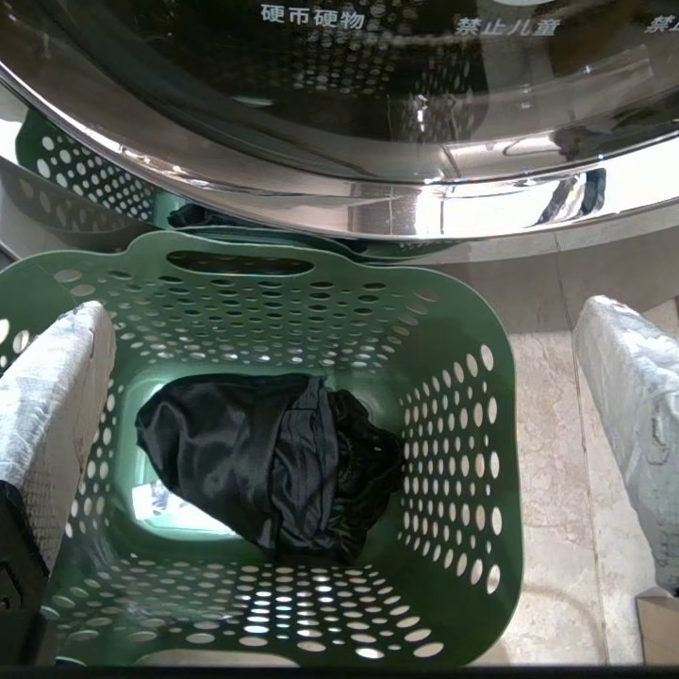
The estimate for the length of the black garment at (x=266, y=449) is two hundred fifty-six millimetres.
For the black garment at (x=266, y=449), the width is one hundred seventy-seven millimetres.
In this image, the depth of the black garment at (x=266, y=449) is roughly five hundred ninety-one millimetres.
